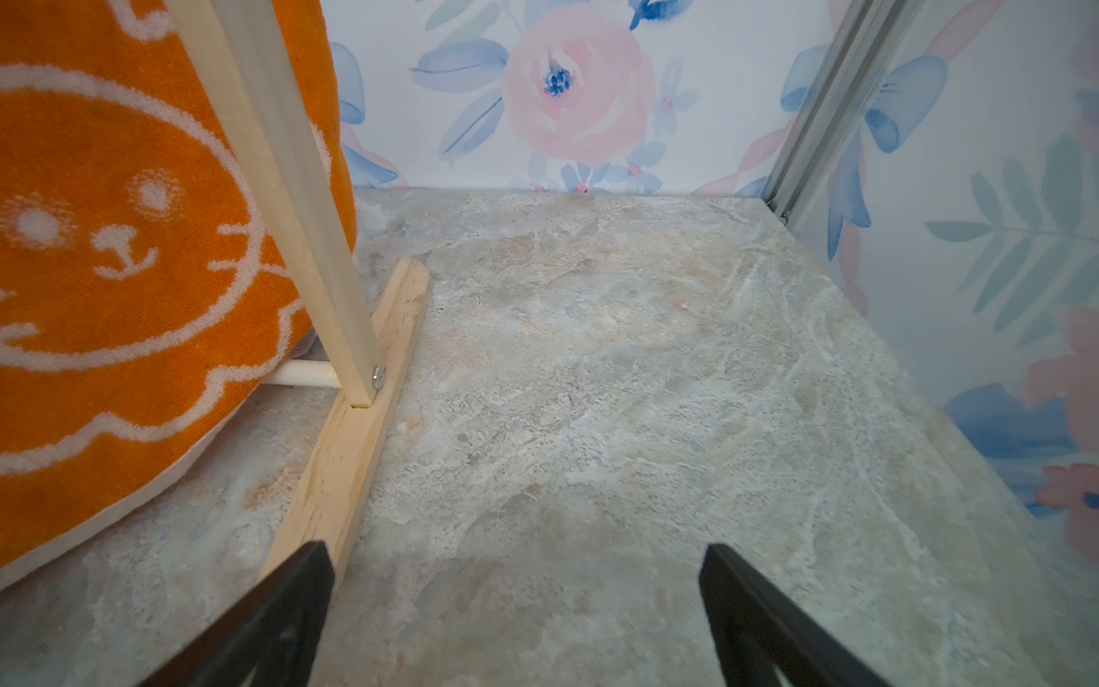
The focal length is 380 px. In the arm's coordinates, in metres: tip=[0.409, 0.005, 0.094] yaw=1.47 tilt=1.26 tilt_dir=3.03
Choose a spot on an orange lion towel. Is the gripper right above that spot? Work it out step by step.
Orange lion towel: pixel (150, 306)
Going straight down, the gripper lands at: (520, 639)
Gap right in the picture ≈ -0.156 m
Gap up in the picture ≈ 0.090 m
Picture right, in the arm's axes = (cos(yaw), sin(yaw)) = (cos(1.47), sin(1.47)) = (0.101, 0.995)
Picture up, in the arm's axes = (-sin(yaw), cos(yaw)) = (-0.995, 0.101)
Move = gap right * picture right + gap up * picture up = -0.156 * (0.101, 0.995) + 0.090 * (-0.995, 0.101) = (-0.105, -0.146) m
Target = tip + move = (0.409, 0.005) + (-0.105, -0.146) = (0.304, -0.141) m
Length of the move = sqrt((-0.105)^2 + (-0.146)^2) = 0.180 m
Lined up (within 0.02 m)? 0.180 >= 0.02, so no
